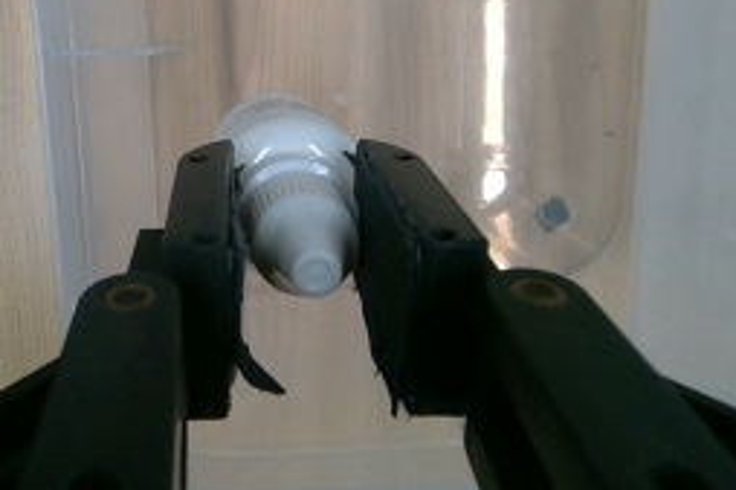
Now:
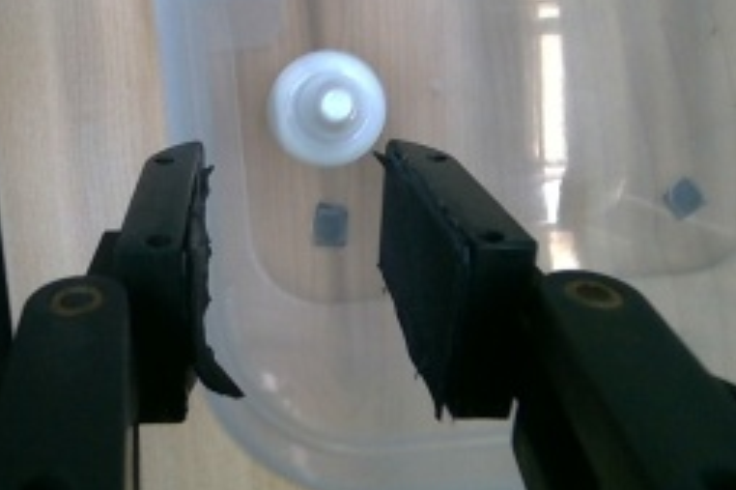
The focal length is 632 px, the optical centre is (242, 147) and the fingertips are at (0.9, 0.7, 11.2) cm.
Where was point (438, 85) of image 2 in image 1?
[342, 101]
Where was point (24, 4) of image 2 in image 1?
out of view
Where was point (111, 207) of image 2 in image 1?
[28, 195]
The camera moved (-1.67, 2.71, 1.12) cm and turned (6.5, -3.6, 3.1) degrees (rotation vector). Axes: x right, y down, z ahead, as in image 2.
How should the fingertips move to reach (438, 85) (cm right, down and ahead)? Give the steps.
In image 1: (342, 101)
Lens distortion: small
With the camera's turn undone = (342, 101) rotated by (-6.5, 3.6, -3.1) degrees = (382, 166)
Disparity in y = 166 - 85 = 81 px
Pixels from centre = 166 - 147 = 19 px
Depth = (focal length * move down - pixels from centre * move ahead) / disparity = (632 * 2.71 - 19 * 1.12) / 81 = (1712.72 - 21.28) / 81 = 1691.44 / 81 = 20.9 cm
Right of the camera = (x - centre x) * depth / focal length = (438 - 242) * 20.9 / 632 = 6.5 cm
Down from the camera = (y - centre y) * depth / focal length = (85 - 147) * 20.9 / 632 = -2.1 cm
Offset = (right, down, depth) - fingertips = (6.5, -2.1, 20.9) - (0.9, 0.7, 11.2) = (5.6, -2.8, 9.7) cm
Between the fingers? no
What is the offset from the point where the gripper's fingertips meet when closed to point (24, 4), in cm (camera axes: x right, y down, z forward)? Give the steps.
In image 1: out of view, so can't triangulate
Depth ≈ 21.9 cm
Right of the camera = (x - centre x) * depth / focal length = (24 - 242) * 21.9 / 632 = -7.6 cm
Down from the camera = (y - centre y) * depth / focal length = (4 - 147) * 21.9 / 632 = -5.0 cm
Offset = (right, down, depth) - fingertips = (-7.6, -5.0, 21.9) - (0.9, 0.7, 11.2) = (-8.5, -5.7, 10.7) cm
Between the fingers? no
